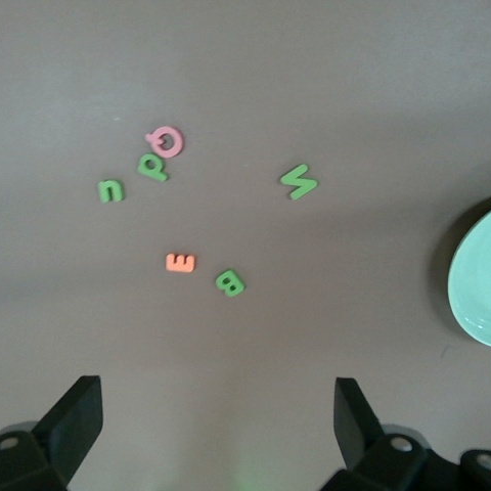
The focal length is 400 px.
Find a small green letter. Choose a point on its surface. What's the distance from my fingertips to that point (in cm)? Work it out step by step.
Where the fingertips would meet: pixel (217, 399), depth ≈ 16.4 cm
Small green letter: pixel (229, 281), depth ≈ 48.0 cm
Ahead = object depth − fingertip depth = 48.0 − 16.4 = 31.6 cm
Right of the fingertips ≈ -0.5 cm
Down from the fingertips ≈ -2.4 cm
Total distance = √(ahead² + right² + down²) = √(31.6² + (-0.5)² + (-2.4)²) = 31.7 cm
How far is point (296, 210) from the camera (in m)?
0.455
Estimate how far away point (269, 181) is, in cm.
44.5
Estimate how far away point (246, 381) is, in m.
0.532
